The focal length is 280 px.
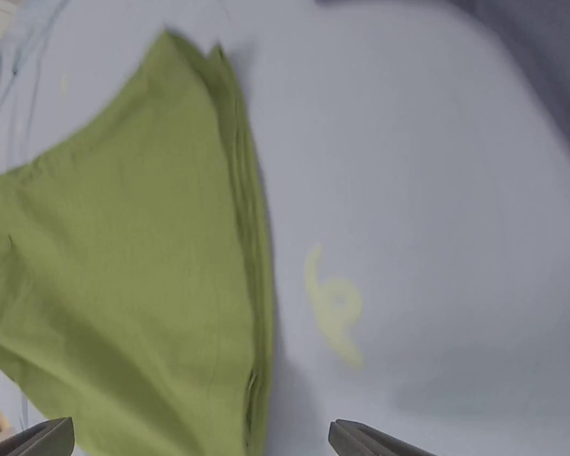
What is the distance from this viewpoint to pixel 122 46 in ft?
0.769

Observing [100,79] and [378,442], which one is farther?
[100,79]

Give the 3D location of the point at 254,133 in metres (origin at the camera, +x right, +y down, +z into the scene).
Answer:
(-0.014, -0.050, 0.151)

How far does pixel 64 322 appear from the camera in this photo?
158mm

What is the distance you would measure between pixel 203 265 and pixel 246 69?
0.384 ft

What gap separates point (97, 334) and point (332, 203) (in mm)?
168

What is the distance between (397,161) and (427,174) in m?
0.013

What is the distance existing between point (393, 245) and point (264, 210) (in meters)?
0.060

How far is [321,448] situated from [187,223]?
0.425 ft

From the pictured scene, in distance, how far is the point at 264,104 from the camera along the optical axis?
0.495 ft

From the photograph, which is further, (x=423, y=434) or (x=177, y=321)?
(x=177, y=321)

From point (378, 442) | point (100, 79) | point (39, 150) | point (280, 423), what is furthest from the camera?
point (39, 150)

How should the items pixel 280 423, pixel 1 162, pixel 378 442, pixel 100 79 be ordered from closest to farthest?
1. pixel 378 442
2. pixel 280 423
3. pixel 100 79
4. pixel 1 162

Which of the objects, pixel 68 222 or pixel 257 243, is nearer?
pixel 257 243

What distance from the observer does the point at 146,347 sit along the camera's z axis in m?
0.136

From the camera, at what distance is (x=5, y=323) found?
0.540ft

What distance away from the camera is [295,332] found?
0.123 meters

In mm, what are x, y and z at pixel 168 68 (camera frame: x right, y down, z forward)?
(-70, -111, 170)

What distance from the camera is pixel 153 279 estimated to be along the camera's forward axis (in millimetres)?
144

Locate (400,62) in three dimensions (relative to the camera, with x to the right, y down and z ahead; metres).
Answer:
(0.056, -0.075, 0.124)

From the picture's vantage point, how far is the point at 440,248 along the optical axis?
10.7cm

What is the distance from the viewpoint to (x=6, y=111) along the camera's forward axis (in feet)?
1.634

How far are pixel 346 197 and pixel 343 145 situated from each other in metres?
0.023
